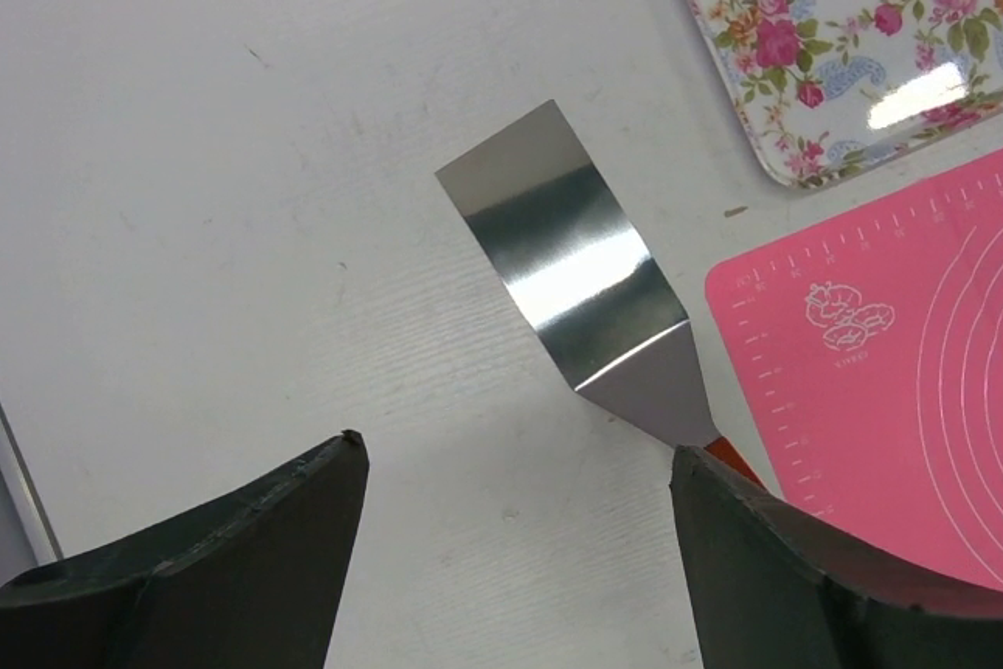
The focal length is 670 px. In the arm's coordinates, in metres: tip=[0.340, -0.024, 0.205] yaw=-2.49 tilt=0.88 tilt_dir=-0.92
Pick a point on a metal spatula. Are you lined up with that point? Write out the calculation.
Metal spatula: at (525, 187)
Going straight down, the gripper lands at: (528, 410)
Offset right in the image ~ -0.003 m
Offset up in the image ~ 0.113 m
Image right, in the arm's axes = (cos(yaw), sin(yaw)) = (cos(-2.49), sin(-2.49)) = (-0.795, -0.606)
Image up, in the arm's axes = (-sin(yaw), cos(yaw)) = (0.606, -0.795)
Move = offset right * image right + offset up * image up = -0.003 * (-0.795, -0.606) + 0.113 * (0.606, -0.795) = (0.071, -0.088) m
Goal = tip + move = (0.340, -0.024) + (0.071, -0.088) = (0.411, -0.112) m
Distance to move = sqrt(0.071**2 + (-0.088)**2) = 0.113 m
Lined up (within 0.02 m)? 0.113 >= 0.02, so no
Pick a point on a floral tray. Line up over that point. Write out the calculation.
Floral tray: at (859, 76)
Going straight down, the gripper lands at: (528, 410)
Offset right in the image ~ 0.165 m
Offset up in the image ~ 0.170 m
Image right, in the arm's axes = (cos(yaw), sin(yaw)) = (cos(-2.49), sin(-2.49)) = (-0.795, -0.606)
Image up, in the arm's axes = (-sin(yaw), cos(yaw)) = (0.606, -0.795)
Move = offset right * image right + offset up * image up = 0.165 * (-0.795, -0.606) + 0.170 * (0.606, -0.795) = (-0.028, -0.235) m
Goal = tip + move = (0.340, -0.024) + (-0.028, -0.235) = (0.312, -0.259) m
Distance to move = sqrt((-0.028)**2 + (-0.235)**2) = 0.237 m
Lined up before moving (within 0.02 m)? 0.237 >= 0.02, so no
